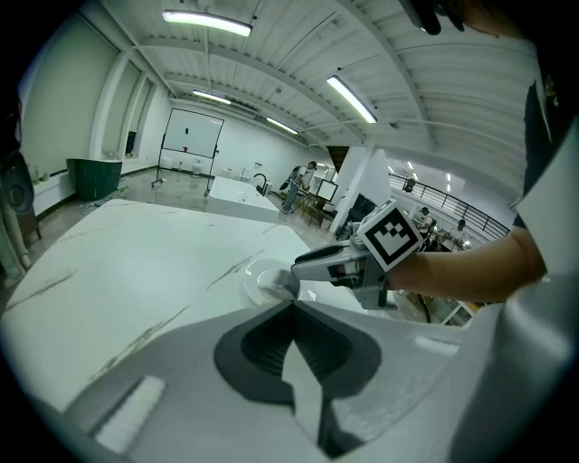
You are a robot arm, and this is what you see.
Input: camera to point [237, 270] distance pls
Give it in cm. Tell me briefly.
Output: Close to 27.2cm.
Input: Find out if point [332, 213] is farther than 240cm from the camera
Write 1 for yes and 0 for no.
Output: 1
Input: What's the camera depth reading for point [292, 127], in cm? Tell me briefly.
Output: Roughly 415.3cm.
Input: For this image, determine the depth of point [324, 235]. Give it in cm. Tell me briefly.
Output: Its depth is about 326.0cm.
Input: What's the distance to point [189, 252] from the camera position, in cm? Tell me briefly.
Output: It's about 25.5cm away.
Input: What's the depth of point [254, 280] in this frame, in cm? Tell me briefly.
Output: Its depth is about 25.5cm.
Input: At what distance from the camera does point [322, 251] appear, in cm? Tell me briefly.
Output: It's 25.5cm away.
